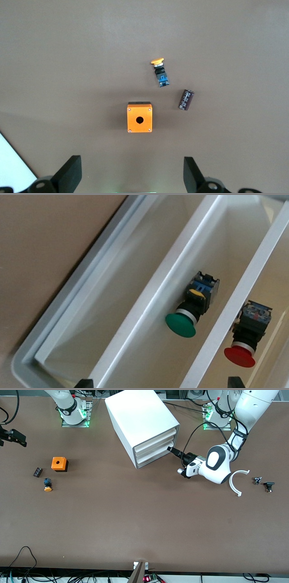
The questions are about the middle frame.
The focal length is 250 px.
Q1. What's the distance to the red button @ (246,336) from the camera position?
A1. 29.8 cm

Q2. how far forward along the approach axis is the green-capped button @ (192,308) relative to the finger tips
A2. 12.2 cm

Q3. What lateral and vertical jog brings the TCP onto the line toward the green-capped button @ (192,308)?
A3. right 2.6 cm, up 3.2 cm

